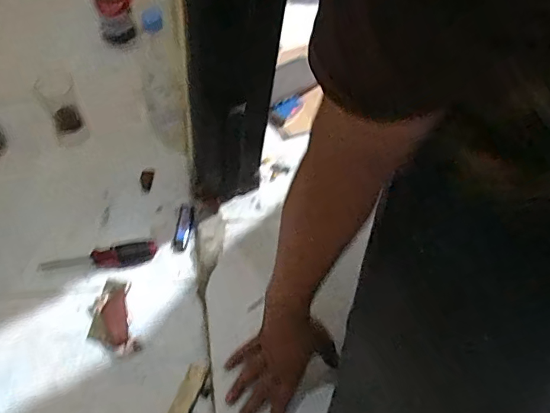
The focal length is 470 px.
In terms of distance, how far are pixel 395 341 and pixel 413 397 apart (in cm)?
5.6

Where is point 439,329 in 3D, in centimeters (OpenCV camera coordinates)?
(16.6, 12.7, 53.2)

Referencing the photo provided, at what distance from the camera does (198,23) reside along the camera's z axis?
45.5 centimetres

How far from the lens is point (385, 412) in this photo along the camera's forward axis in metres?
0.511

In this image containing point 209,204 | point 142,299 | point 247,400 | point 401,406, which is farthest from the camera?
point 209,204

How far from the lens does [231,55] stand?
0.507m

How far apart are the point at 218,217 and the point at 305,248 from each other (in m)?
0.275

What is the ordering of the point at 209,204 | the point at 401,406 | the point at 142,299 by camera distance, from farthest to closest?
the point at 209,204
the point at 142,299
the point at 401,406

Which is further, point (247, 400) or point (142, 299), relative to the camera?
point (142, 299)

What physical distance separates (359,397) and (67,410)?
1.329 ft

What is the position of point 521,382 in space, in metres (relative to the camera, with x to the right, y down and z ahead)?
(0.229, 0.167, 0.502)

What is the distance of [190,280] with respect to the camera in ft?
2.453

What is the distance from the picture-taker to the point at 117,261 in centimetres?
73.1

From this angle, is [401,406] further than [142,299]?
No

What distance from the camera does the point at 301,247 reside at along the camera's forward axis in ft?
1.796

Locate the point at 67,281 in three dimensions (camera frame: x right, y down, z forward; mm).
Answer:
(-336, 122, 724)

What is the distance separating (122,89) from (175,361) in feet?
1.758

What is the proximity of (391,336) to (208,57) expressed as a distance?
0.355 metres

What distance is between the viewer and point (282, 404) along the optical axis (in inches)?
25.29

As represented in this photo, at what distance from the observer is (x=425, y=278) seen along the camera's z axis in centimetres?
54.0

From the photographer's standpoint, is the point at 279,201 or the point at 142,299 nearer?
the point at 142,299

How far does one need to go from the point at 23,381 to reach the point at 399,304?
1.728ft

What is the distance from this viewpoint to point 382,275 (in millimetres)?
544
